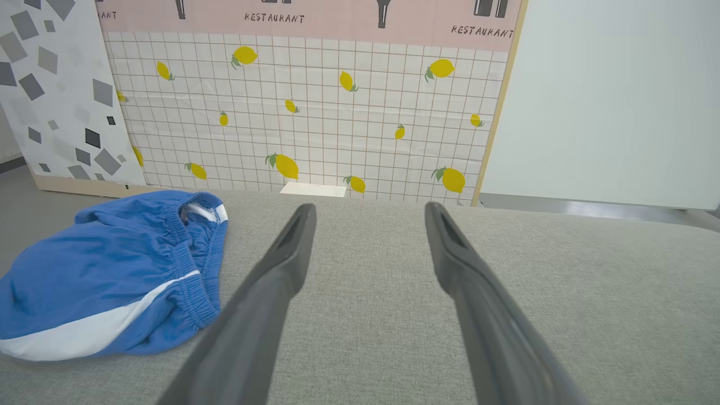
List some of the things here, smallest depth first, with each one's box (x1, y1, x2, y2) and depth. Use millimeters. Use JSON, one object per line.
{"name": "blue shorts", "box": [0, 191, 228, 361], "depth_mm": 247}
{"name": "lemon print backdrop", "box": [97, 0, 520, 205], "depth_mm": 883}
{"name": "white board", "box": [481, 0, 720, 210], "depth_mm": 953}

